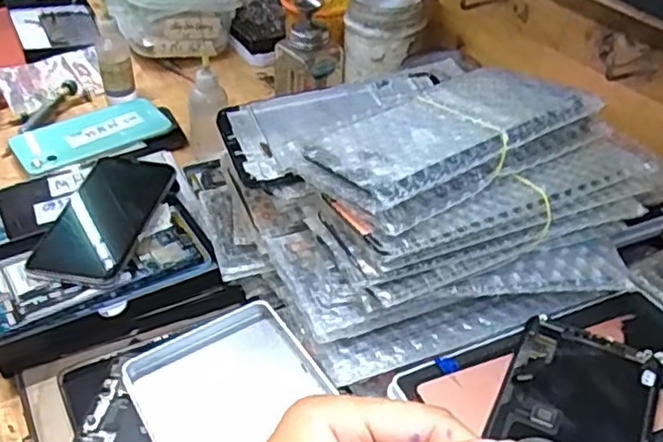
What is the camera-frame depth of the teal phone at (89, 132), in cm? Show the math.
Opposite edges: (16, 160), (165, 113)
True span across the line of sight ≈ 15.6 cm
Span in the image = sqrt((165 - 16)^2 + (160 - 113)^2) = 156 px
Focal length ≈ 660 px
Distance from the camera = focal length * true span / span in the image = 660 * 15.6 / 156 = 66.0 cm
